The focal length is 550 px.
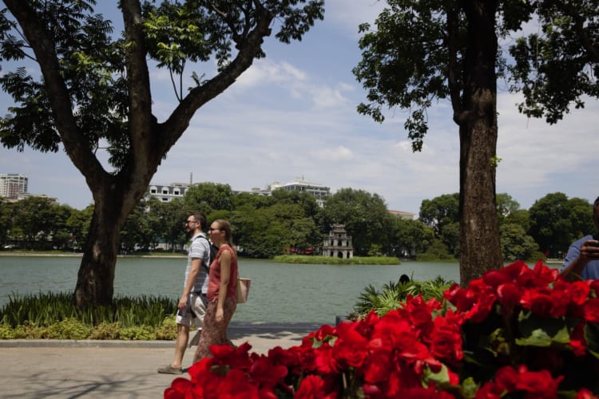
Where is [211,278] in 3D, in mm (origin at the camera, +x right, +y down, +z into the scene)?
(-947, 853, 5938)

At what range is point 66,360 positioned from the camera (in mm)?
7605

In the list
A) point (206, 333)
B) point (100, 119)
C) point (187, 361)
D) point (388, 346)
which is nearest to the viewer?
point (388, 346)

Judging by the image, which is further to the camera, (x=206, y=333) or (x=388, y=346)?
(x=206, y=333)

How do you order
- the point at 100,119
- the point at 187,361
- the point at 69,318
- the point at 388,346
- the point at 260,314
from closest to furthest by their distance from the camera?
the point at 388,346 → the point at 187,361 → the point at 69,318 → the point at 100,119 → the point at 260,314

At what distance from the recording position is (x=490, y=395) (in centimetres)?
167

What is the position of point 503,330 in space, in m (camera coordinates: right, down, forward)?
(0.69, 0.44, 1.86)

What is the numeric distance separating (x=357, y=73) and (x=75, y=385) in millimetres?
10723

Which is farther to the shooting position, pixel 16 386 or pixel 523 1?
pixel 523 1

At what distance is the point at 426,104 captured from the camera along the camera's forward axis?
14.4m

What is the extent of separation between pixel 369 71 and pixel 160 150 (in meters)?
6.16

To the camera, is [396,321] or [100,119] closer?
[396,321]

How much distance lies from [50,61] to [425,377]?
10688mm

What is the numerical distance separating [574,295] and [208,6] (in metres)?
11.8

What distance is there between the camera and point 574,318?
5.86 ft

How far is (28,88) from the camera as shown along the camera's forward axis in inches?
454

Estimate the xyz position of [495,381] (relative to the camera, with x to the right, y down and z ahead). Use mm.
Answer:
(632, 586, 1784)

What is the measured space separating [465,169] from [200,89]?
5342 mm

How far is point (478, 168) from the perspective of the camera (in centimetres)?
944

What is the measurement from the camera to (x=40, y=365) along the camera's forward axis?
718 cm

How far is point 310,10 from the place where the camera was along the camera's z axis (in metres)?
12.7

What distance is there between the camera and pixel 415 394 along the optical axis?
1.61 m

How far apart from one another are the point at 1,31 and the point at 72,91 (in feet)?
5.61
